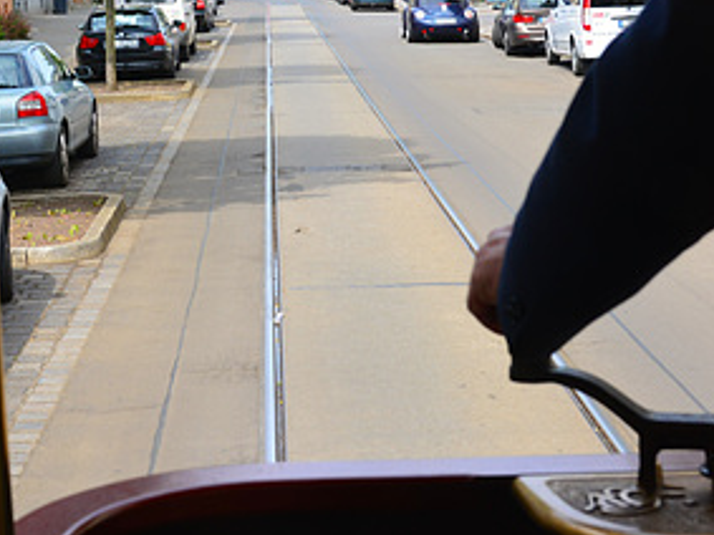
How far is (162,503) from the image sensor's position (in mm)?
2125

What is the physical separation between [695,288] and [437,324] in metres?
1.99

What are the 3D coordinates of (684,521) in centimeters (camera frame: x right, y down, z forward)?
(39, 30, 193)

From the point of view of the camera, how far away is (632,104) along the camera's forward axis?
3.96 feet

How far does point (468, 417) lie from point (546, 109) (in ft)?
51.7

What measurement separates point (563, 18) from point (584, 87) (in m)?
30.4

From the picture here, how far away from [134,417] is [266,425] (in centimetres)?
71

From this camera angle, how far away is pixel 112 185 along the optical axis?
16.1m

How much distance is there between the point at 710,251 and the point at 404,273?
2429mm

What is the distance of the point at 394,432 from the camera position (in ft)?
24.2

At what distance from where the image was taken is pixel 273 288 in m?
10.8

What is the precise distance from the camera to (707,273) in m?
11.0

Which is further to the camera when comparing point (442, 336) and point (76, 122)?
point (76, 122)

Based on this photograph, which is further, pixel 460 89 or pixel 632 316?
pixel 460 89

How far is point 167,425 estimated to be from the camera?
769 centimetres

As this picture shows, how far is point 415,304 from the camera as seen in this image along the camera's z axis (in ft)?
33.4

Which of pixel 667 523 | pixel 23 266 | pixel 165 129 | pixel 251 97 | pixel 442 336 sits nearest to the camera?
pixel 667 523

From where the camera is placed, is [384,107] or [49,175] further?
[384,107]

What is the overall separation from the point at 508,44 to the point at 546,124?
1550 centimetres

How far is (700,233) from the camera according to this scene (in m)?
1.29

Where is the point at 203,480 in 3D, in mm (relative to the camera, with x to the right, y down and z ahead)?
(-214, 294, 2171)

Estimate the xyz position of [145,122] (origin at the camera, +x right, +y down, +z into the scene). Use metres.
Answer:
(-3.11, -2.12, 22.61)

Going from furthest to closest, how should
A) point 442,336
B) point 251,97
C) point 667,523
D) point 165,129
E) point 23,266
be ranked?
point 251,97, point 165,129, point 23,266, point 442,336, point 667,523
